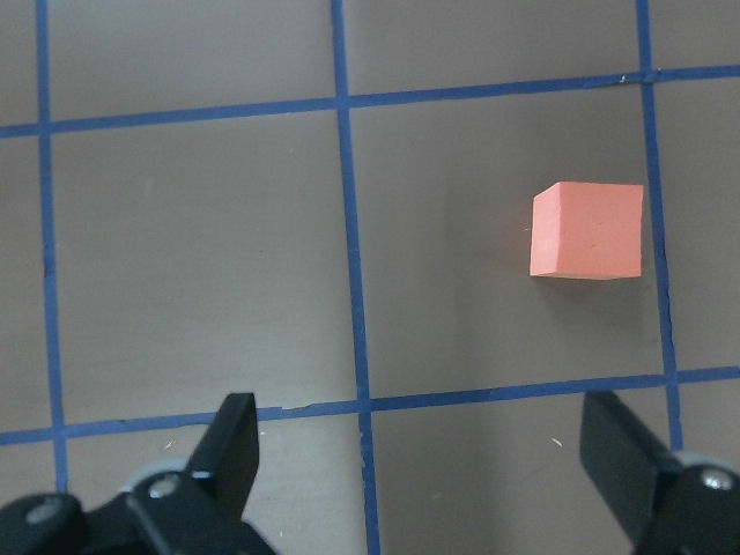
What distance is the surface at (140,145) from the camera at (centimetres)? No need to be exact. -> 44 cm.
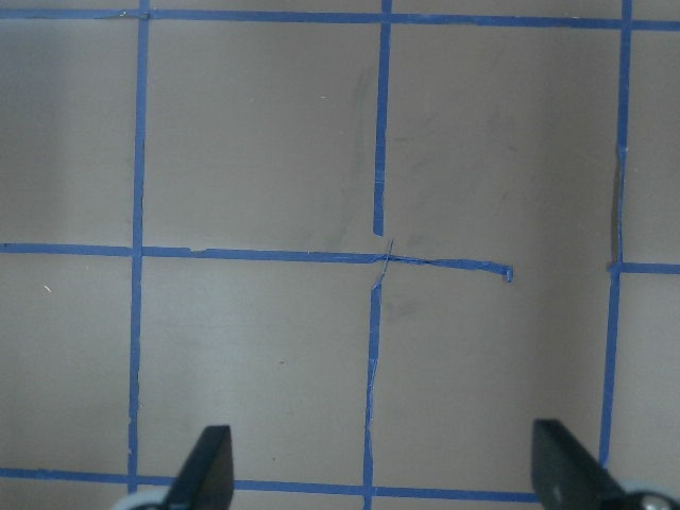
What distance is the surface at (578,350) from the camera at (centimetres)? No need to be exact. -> 49 cm.
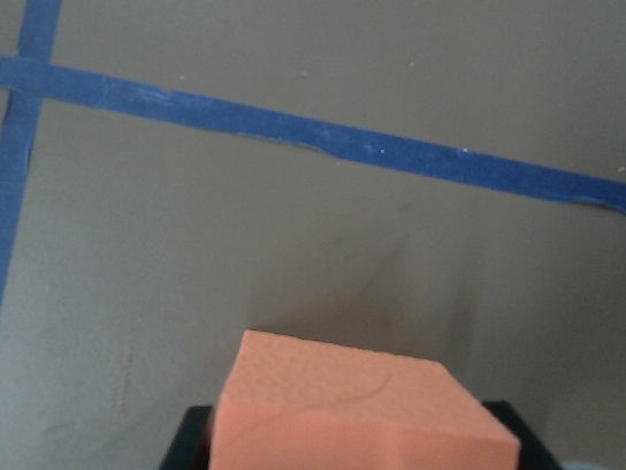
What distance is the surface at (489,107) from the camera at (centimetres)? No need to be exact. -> 16 cm.
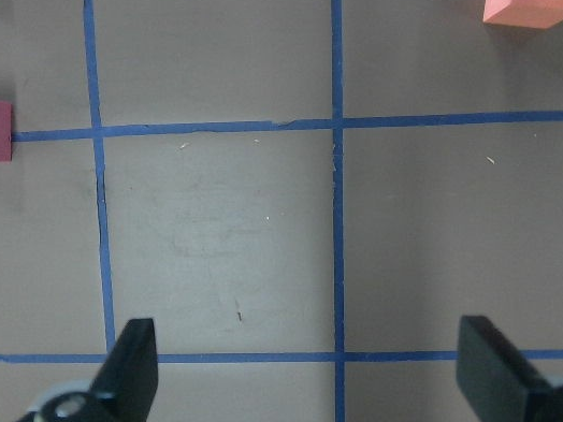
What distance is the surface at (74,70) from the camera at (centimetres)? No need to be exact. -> 49 cm.
